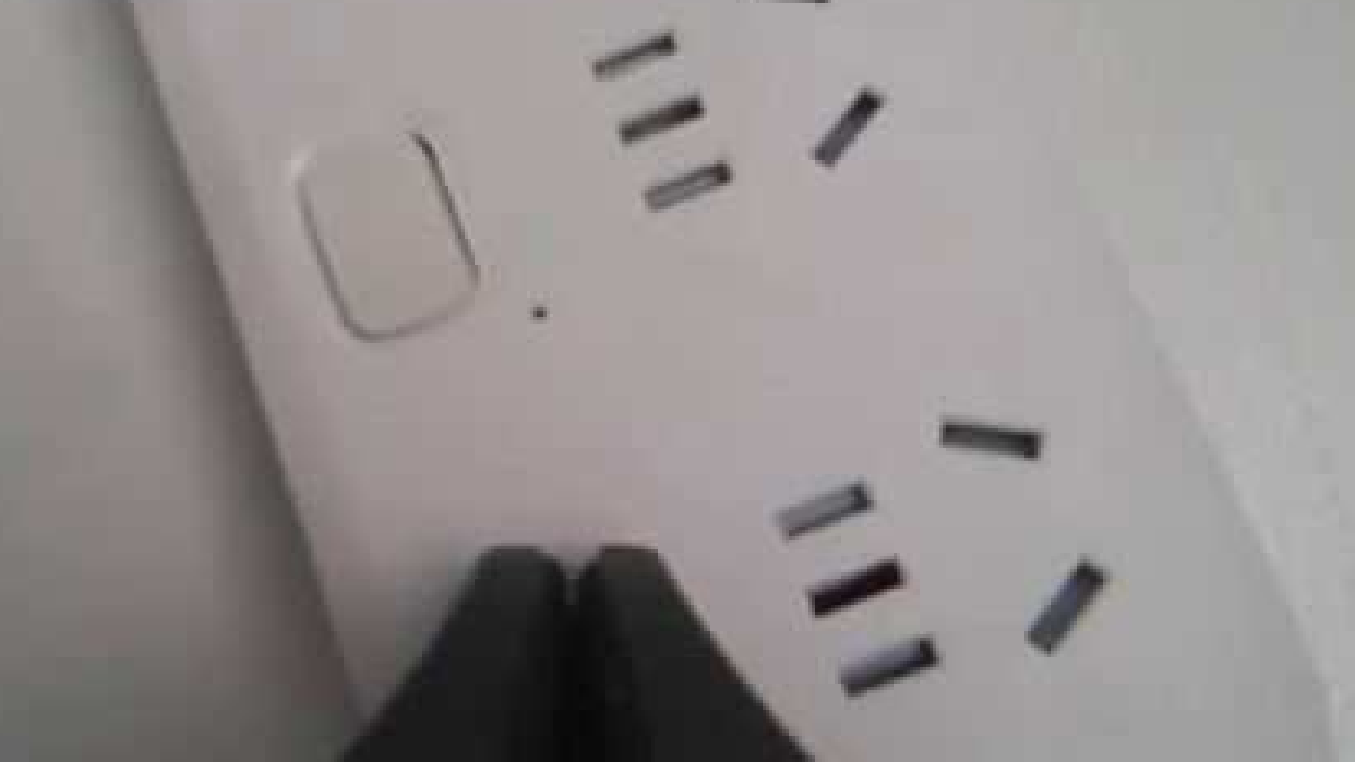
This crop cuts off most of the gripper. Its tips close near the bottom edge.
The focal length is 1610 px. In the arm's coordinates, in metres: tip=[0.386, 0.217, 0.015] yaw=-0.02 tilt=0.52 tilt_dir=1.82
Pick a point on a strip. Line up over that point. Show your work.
Strip: pixel (947, 273)
Where the gripper would land: (615, 707)
Offset right in the image ≈ 0.028 m
Offset up in the image ≈ 0.039 m
Image right, in the arm's axes = (cos(yaw), sin(yaw)) = (cos(-0.02), sin(-0.02)) = (1.000, -0.020)
Image up, in the arm's axes = (-sin(yaw), cos(yaw)) = (0.020, 1.000)
Move = offset right * image right + offset up * image up = 0.028 * (1.000, -0.020) + 0.039 * (0.020, 1.000) = (0.029, 0.038) m
Target = tip + move = (0.386, 0.217) + (0.029, 0.038) = (0.415, 0.255) m
Length of the move = sqrt(0.029^2 + 0.038^2) = 0.048 m
Lined up to begin with (within 0.02 m)? 0.048 >= 0.02, so no
